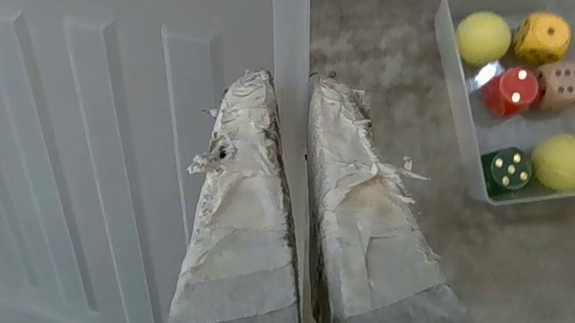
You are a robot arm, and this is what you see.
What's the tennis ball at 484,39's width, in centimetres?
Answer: 6.5 centimetres
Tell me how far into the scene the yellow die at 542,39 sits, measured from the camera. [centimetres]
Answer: 62.5 centimetres
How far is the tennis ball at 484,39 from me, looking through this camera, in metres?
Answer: 0.624 metres
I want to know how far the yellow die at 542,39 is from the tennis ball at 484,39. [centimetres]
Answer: 7.2 centimetres
